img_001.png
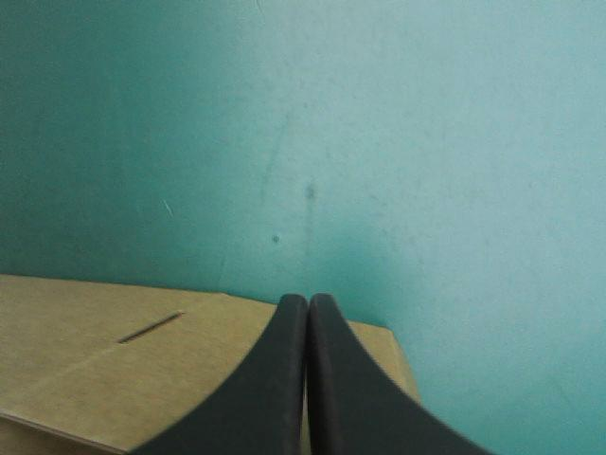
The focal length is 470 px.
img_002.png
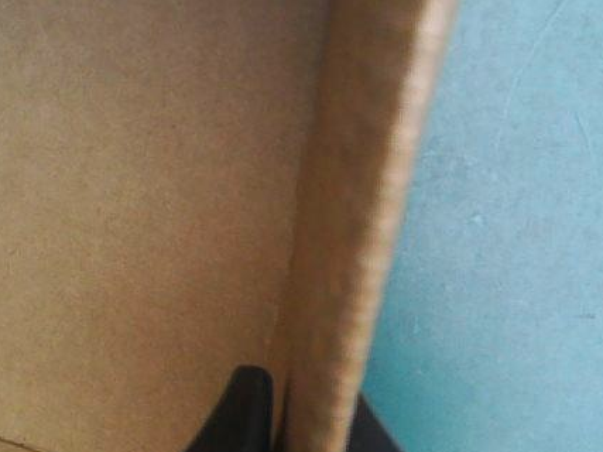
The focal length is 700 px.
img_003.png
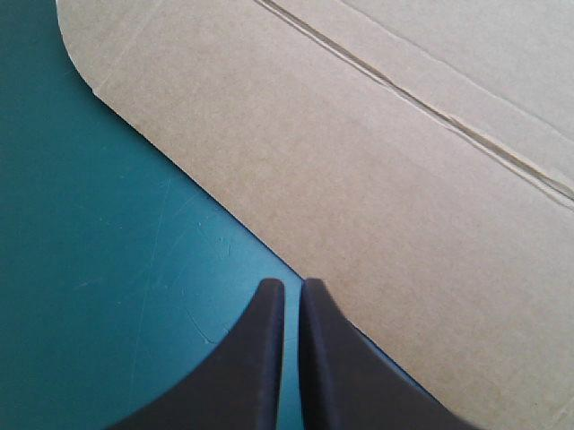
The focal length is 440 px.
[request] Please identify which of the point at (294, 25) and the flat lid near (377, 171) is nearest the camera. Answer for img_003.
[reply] the flat lid near (377, 171)
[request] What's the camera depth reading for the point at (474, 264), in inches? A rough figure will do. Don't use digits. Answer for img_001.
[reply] eleven inches
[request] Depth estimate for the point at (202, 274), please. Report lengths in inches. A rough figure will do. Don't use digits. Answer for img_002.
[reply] seven inches
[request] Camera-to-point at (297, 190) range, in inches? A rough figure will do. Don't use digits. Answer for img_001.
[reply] twelve inches
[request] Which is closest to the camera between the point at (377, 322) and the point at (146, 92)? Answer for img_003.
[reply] the point at (377, 322)
